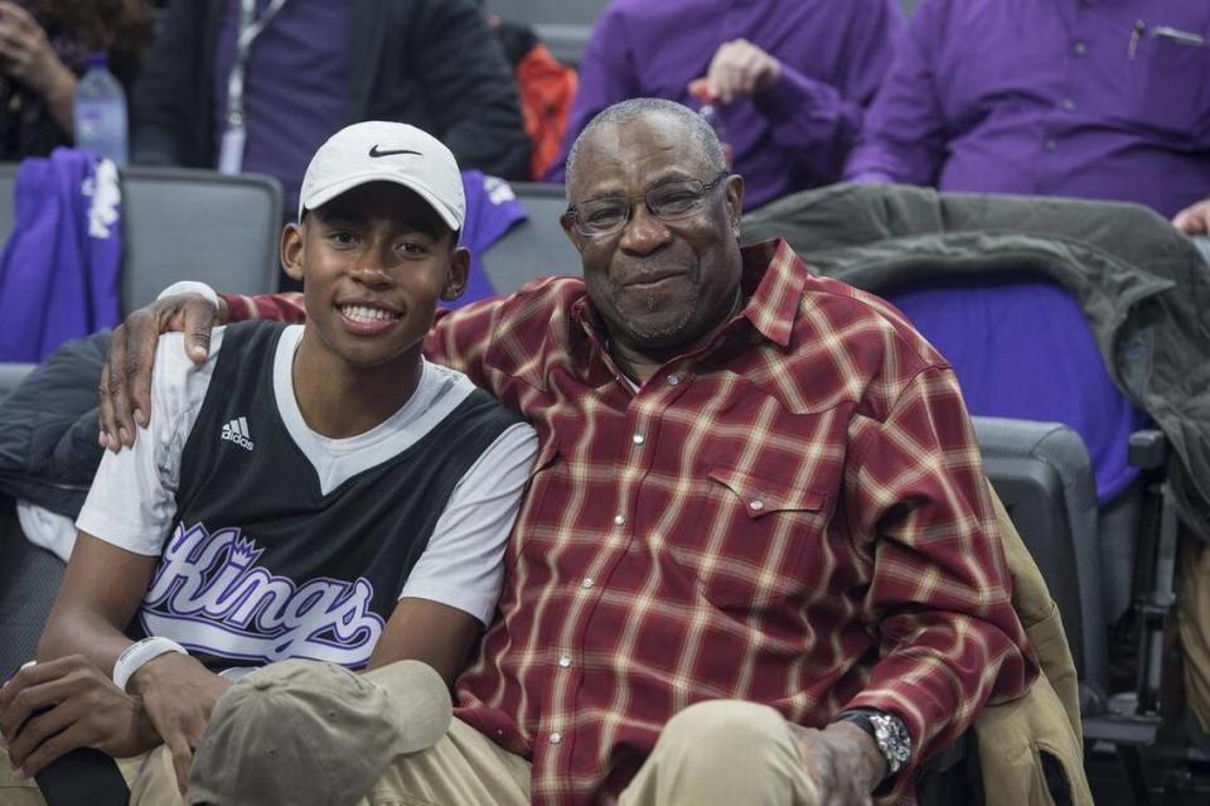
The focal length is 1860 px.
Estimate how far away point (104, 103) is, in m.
4.703
